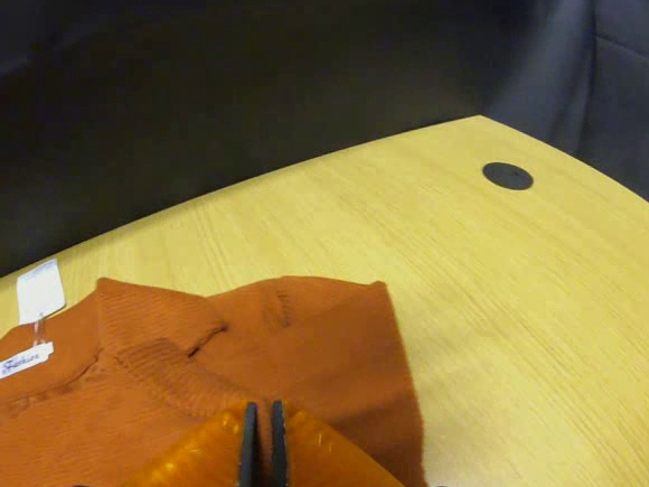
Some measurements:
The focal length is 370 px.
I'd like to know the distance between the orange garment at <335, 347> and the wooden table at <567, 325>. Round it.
around 17 centimeters
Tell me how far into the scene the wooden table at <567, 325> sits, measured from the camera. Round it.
around 20 centimeters
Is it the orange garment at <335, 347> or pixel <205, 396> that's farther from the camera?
the orange garment at <335, 347>
